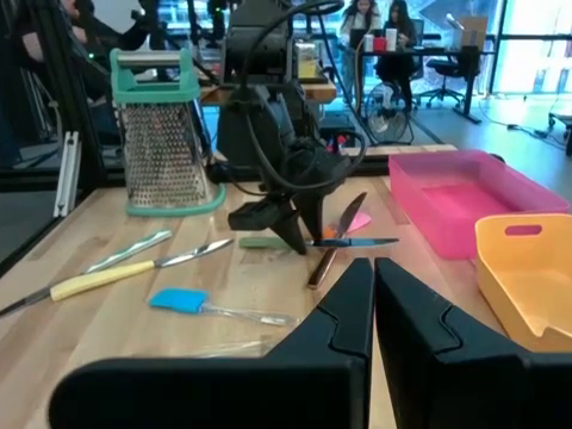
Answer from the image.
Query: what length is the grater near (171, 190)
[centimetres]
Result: 24.6
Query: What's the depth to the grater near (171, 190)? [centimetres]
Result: 61.6
